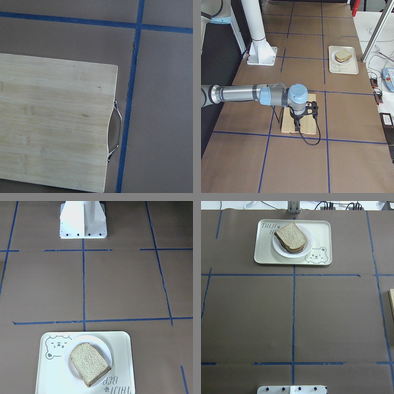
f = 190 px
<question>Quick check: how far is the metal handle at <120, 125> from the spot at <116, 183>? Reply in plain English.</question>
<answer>roughly 11.4 centimeters</answer>
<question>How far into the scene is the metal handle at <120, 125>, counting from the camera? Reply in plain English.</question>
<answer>Roughly 35.8 centimeters from the viewpoint.</answer>
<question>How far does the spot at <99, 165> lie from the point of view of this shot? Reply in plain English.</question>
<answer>About 35.4 centimeters.</answer>
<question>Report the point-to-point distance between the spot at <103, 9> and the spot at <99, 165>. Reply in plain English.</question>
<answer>About 29.8 centimeters apart.</answer>
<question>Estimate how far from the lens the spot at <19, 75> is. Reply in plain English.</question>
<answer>The depth is 35.8 centimeters.</answer>
